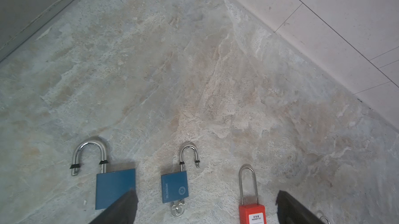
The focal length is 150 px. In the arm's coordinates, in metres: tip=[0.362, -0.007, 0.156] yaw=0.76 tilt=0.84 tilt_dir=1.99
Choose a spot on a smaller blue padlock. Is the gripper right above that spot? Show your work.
Smaller blue padlock: at (174, 187)
Where the gripper would land: (172, 180)
Gap right in the image ~ 0.004 m
Gap up in the image ~ -0.008 m
Image right, in the arm's axes = (cos(yaw), sin(yaw)) = (cos(0.76), sin(0.76)) = (0.725, 0.689)
Image up, in the arm's axes = (-sin(yaw), cos(yaw)) = (-0.689, 0.725)
Move = gap right * image right + gap up * image up = 0.004 * (0.725, 0.689) + (-0.008) * (-0.689, 0.725) = (0.008, -0.003) m
New position = tip + move = (0.362, -0.007) + (0.008, -0.003) = (0.370, -0.010) m
Distance to move = sqrt(0.008**2 + (-0.003)**2) = 0.009 m
Lined up (within 0.02 m)? 0.009 < 0.02, so yes
